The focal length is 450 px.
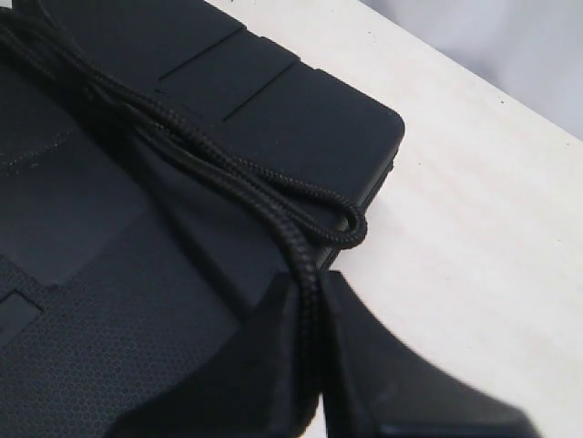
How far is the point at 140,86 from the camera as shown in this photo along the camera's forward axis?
0.204 m

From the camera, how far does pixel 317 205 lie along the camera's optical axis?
0.186 metres

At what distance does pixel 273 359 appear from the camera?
0.074 meters

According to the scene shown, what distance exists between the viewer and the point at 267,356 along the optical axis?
0.076 m

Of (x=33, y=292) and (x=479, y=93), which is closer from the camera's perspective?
(x=33, y=292)

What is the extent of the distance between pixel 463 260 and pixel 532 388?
76 millimetres

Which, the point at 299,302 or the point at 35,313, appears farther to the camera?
the point at 35,313

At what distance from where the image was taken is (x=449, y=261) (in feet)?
0.898

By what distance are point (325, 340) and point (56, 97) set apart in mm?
158

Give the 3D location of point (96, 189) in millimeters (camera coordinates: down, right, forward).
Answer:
(-4, -73, 169)

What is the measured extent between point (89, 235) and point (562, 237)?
0.304 meters

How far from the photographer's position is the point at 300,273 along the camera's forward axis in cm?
11.1

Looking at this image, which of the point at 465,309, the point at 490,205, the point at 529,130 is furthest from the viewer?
the point at 529,130

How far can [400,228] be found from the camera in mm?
281

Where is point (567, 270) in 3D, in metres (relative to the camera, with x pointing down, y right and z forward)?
(0.045, 0.181, 0.296)

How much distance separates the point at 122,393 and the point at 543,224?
298 mm

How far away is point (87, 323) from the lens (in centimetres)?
14.0
